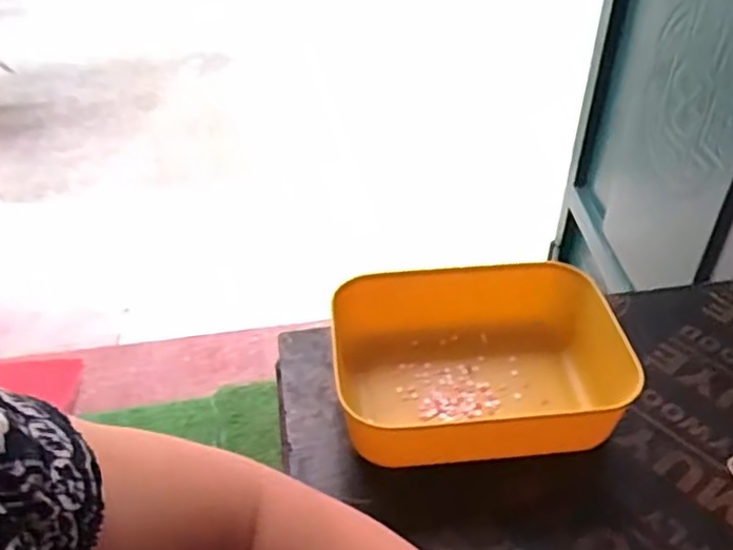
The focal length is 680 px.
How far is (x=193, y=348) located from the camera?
1.68 m

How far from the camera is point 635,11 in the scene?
111.4 centimetres

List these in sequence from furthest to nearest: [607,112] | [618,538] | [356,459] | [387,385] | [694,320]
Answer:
[607,112] → [694,320] → [387,385] → [356,459] → [618,538]

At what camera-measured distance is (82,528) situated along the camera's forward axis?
249mm

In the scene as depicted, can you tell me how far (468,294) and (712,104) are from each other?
1.848 feet

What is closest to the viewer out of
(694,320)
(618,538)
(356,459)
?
(618,538)

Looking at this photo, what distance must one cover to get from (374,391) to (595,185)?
925 mm

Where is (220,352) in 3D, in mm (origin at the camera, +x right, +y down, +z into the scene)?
(-360, 191, 1674)

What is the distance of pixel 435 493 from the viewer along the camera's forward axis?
0.42 m

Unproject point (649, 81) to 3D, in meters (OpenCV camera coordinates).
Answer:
(0.426, -0.291, 1.021)

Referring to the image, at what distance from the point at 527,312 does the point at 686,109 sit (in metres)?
0.59

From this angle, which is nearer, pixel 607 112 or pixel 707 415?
pixel 707 415

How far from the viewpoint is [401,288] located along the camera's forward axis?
19.73 inches

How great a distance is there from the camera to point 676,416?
472 mm

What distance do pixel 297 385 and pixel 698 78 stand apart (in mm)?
725

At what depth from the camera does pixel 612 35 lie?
117.7 cm

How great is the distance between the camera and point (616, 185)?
1.21 m

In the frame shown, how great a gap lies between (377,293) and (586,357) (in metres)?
0.17

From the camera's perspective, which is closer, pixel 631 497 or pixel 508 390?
pixel 631 497

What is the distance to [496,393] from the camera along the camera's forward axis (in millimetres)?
482

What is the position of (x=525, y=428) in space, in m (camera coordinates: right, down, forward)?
(0.095, 0.092, 0.406)

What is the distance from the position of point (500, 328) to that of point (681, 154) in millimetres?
600

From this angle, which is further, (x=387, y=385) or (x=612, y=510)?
(x=387, y=385)
